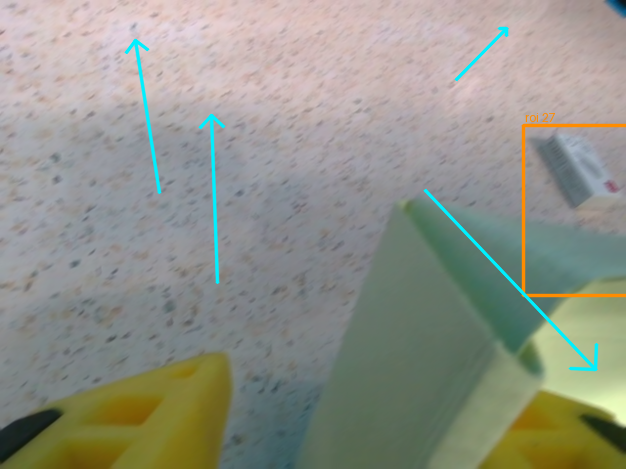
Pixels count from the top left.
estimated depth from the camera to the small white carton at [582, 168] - 0.255 m
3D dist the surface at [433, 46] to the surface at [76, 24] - 0.255 m
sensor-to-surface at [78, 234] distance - 0.150 m
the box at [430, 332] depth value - 0.058 m
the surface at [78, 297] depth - 0.138 m
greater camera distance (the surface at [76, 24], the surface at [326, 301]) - the surface at [76, 24]
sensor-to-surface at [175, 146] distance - 0.185 m
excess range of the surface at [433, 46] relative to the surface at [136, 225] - 0.153 m
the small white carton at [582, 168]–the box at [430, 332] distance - 0.263 m
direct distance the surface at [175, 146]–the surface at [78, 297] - 0.083 m
